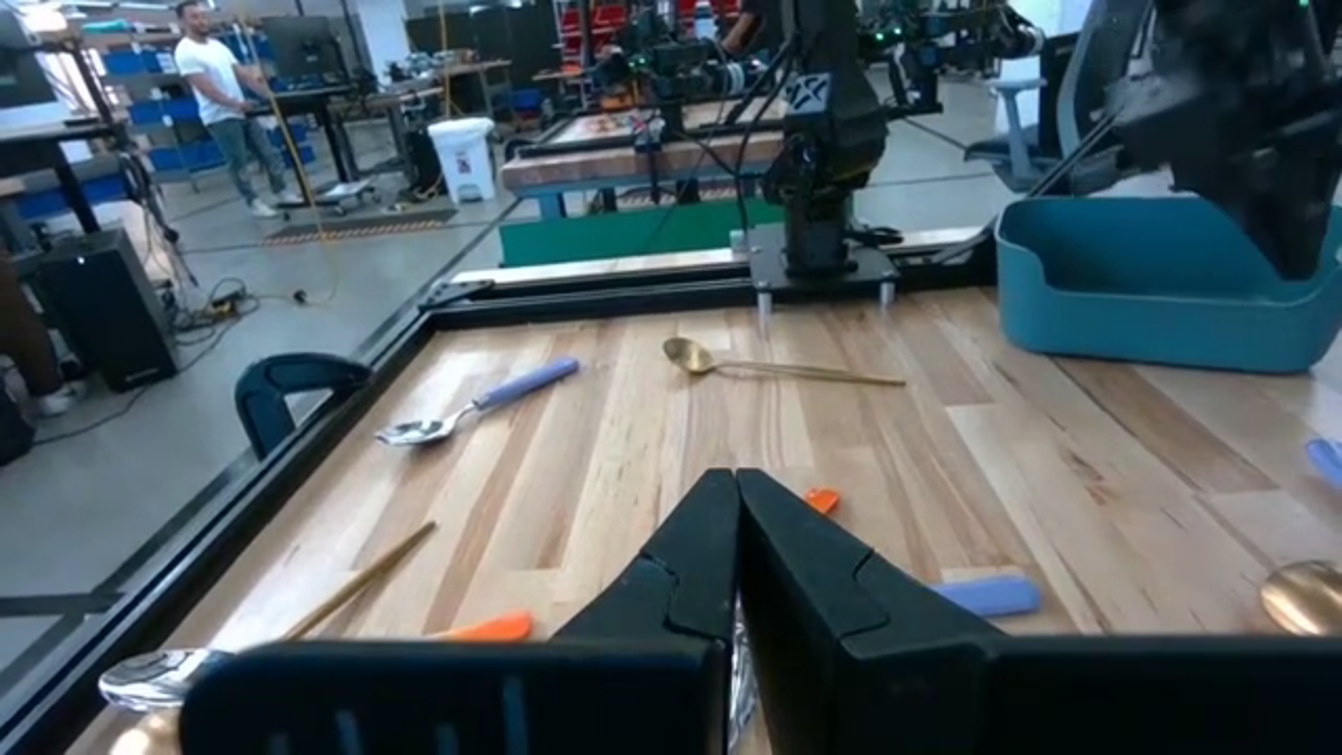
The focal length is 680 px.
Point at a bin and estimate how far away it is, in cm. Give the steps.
Pixel: (458, 135)
Opposite edges: (460, 121), (471, 200)
Apparent size = √((471 − 460)² + (200 − 121)²) = 80 px
Actual size ≈ 57.3 cm
Distance from the camera = focal length × actual size ÷ apparent size = 680 × 57.3 ÷ 80 = 487.1 cm
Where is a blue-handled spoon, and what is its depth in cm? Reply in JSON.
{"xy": [416, 433], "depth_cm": 45.6}
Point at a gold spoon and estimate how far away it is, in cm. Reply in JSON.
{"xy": [693, 357], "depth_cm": 51.5}
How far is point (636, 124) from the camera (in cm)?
175.3
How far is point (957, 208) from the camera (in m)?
3.03
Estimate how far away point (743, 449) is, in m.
0.41
